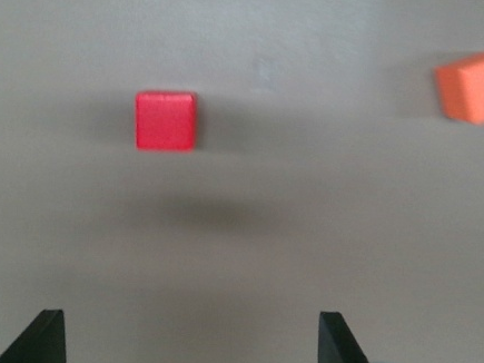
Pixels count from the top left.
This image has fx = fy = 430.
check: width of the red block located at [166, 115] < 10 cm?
Yes
